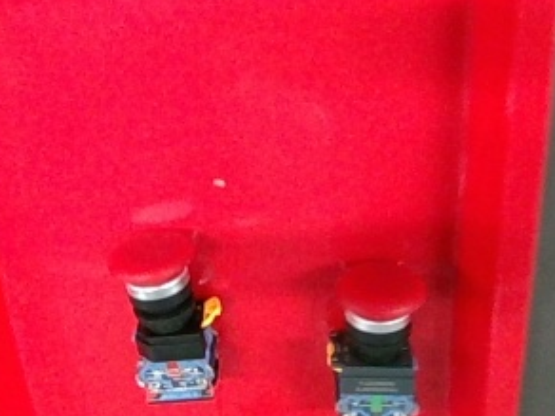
- To drop the red-capped button @ (381, 293) out of the shot soonest, which way should the camera pan, right or left?
- left
- Suppose a gap were cut just big enough for the red-capped button @ (381, 293) to drop through. Could the red tray @ (301, 76) be dropped through it?
- no
- If the arm's fingers were set just wide enough for the red tray @ (301, 76), would they be too wide for the red-capped button @ (381, 293)?
- yes
